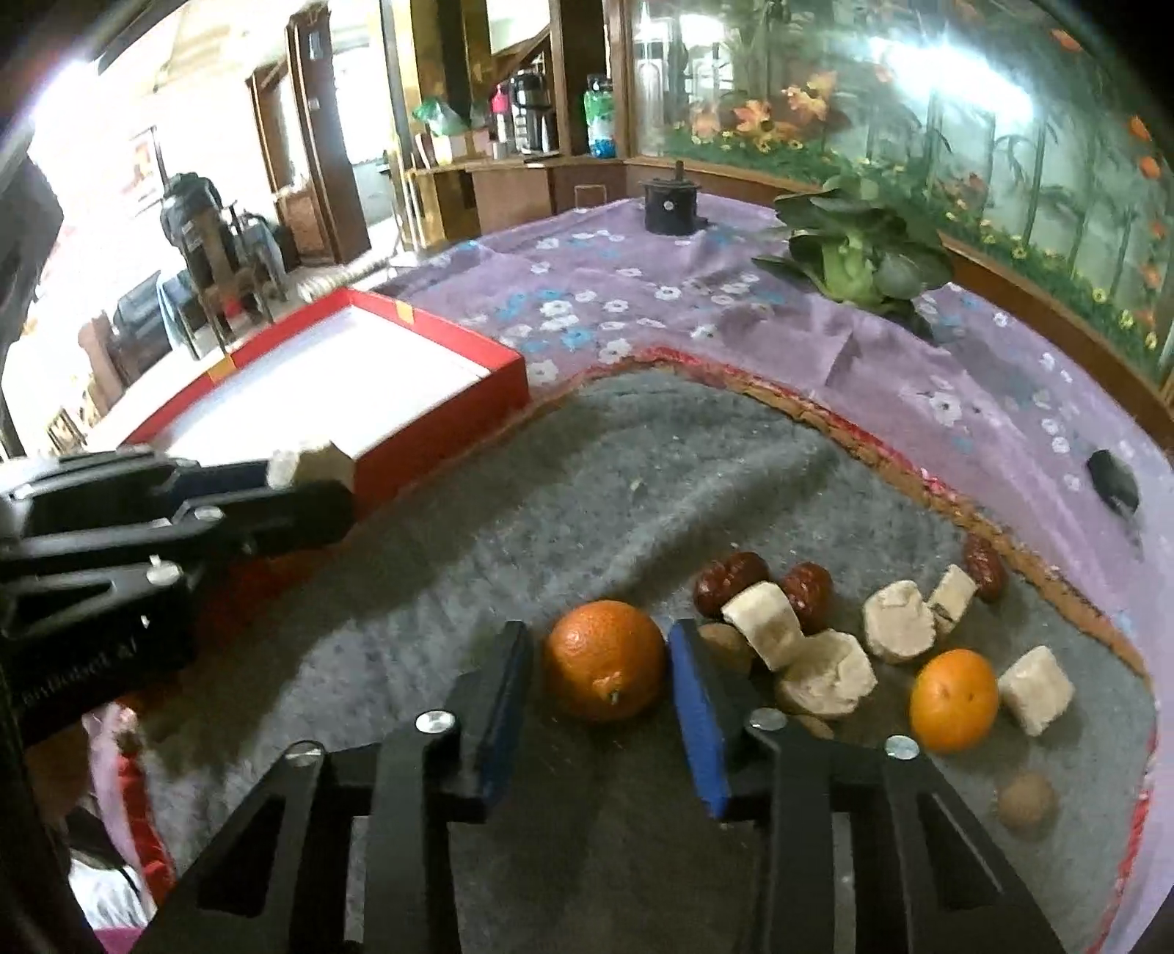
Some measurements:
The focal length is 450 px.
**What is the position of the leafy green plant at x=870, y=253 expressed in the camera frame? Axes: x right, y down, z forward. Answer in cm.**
[21.1, -20.4, 25.0]

